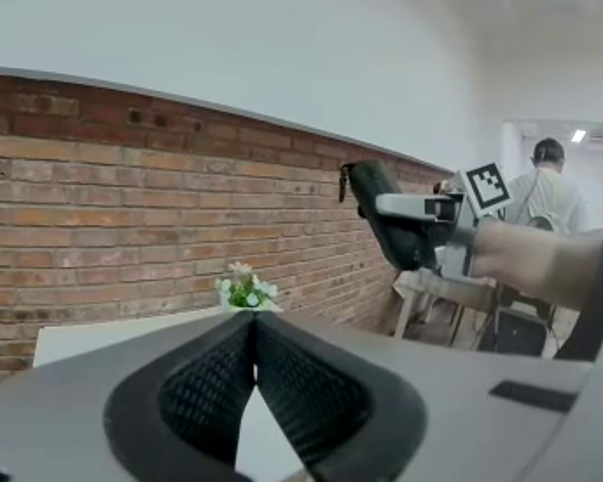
The camera sees pixel (390,287) at a depth of 200 cm.
From pixel (159,259) to pixel (362,320) it is 145 cm.
Given pixel (292,418) and pixel (116,201), the farther one from the lens is pixel (116,201).
In the comparison between pixel (159,259) and pixel (53,159), the closer to the camera is pixel (53,159).
How much farther pixel (362,320) is than pixel (235,109) from the camera: 118 cm.
A straight line from pixel (235,109) to pixel (53,159) would be 52 cm long.
A string stretched from pixel (116,201) to pixel (292,418) would measure 74 cm.
